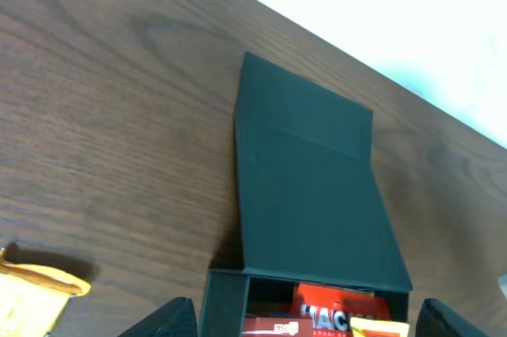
Right or left: which way to slide the gripper toward the yellow-and-orange packet @ (381, 336)?
=> right
The yellow-and-orange packet @ (381, 336): still ahead of the fingertips after they advance 0.3 metres in the direction they face? Return a boolean.
=> false
